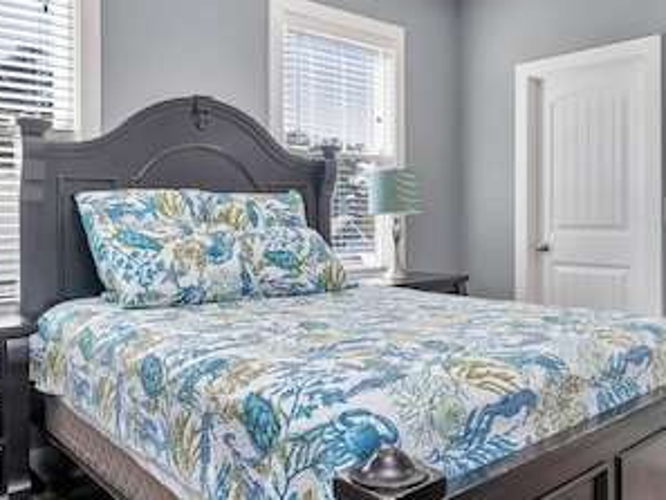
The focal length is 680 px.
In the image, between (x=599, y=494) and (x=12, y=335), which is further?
(x=12, y=335)

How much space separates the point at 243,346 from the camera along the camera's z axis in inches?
69.3

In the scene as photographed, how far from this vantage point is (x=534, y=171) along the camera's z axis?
175 inches

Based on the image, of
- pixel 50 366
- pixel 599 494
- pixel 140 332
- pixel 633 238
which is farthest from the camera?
pixel 633 238

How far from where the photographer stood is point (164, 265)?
260 cm

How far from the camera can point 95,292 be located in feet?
9.73

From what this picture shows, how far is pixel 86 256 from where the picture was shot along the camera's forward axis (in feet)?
9.59

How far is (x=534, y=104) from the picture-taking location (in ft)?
14.5

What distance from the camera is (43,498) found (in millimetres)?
2832

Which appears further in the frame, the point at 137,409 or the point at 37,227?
the point at 37,227

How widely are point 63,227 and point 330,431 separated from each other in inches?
80.5

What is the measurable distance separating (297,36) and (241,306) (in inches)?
78.5

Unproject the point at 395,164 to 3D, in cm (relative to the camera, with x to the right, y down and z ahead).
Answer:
(42, -55, 444)

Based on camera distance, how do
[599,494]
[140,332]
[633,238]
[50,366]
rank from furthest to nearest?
1. [633,238]
2. [50,366]
3. [140,332]
4. [599,494]

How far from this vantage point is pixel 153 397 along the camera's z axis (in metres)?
1.72

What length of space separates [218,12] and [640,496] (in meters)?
2.95

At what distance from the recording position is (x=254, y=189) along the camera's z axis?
3.49 m

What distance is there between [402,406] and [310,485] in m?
0.23

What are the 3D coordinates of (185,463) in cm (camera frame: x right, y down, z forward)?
(-34, 49, 157)

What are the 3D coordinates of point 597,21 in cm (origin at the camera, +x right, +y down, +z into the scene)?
(158, -135, 400)

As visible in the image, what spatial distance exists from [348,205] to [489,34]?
157cm

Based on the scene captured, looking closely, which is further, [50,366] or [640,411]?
[50,366]

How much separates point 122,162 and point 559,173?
2.69 metres
